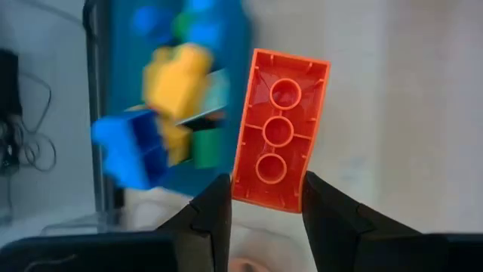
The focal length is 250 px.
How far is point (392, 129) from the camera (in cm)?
20.8
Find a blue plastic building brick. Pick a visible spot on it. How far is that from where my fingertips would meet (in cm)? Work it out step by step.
Where the fingertips would meet: pixel (266, 181), depth ≈ 11.0 cm
Blue plastic building brick: pixel (124, 132), depth ≈ 19.0 cm
Ahead = object depth - fingertip depth = 19.0 - 11.0 = 8.0 cm
Right of the fingertips ≈ -10.3 cm
Down from the fingertips ≈ -2.4 cm
Straight-line distance = sqrt(ahead^2 + right^2 + down^2) = sqrt(8.0^2 + (-10.3)^2 + (-2.4)^2) = 13.3 cm
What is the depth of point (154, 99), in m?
0.200
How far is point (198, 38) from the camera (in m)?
0.202
